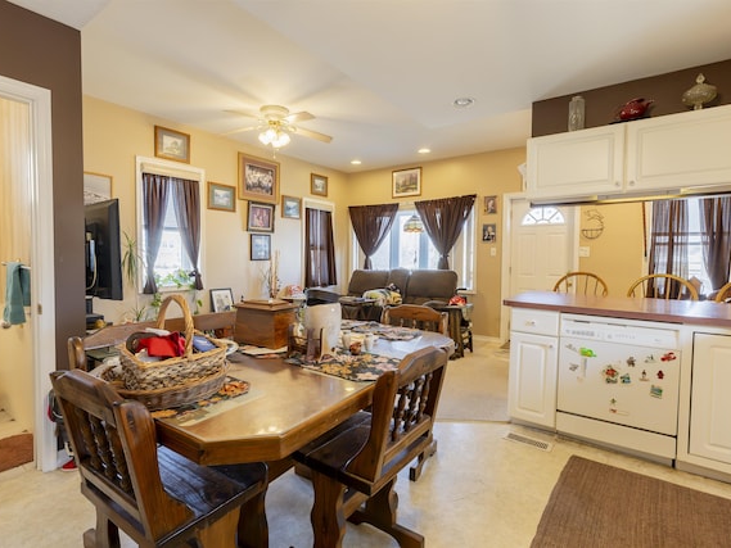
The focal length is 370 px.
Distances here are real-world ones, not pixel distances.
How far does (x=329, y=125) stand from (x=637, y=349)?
11.5 ft

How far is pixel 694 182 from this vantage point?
2537 mm

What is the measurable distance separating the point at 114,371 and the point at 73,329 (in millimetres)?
1322

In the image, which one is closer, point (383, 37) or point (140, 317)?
point (383, 37)

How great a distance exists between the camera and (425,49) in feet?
7.54

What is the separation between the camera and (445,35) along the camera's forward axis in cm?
215

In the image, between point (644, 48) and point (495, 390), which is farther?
point (495, 390)

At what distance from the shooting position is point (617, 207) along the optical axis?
4.68 meters

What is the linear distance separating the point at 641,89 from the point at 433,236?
3276 mm

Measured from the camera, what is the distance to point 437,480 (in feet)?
6.90

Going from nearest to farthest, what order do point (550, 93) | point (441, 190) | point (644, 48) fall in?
point (644, 48), point (550, 93), point (441, 190)

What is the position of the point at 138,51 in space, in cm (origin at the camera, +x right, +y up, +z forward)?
(-166, 162, 263)

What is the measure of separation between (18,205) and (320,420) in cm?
292

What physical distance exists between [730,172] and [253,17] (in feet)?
10.3

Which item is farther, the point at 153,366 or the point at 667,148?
the point at 667,148

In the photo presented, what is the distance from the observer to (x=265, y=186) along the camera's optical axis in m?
5.13

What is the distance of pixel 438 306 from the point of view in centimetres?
479

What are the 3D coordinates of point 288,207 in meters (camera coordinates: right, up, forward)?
(-1.17, 1.01, 5.55)

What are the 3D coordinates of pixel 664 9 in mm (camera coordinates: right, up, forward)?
(1537, 1362, 1973)

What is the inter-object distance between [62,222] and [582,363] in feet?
10.9

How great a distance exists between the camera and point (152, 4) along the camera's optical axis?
2.12 meters

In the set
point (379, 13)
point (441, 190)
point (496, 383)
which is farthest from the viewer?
point (441, 190)

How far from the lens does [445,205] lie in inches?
225
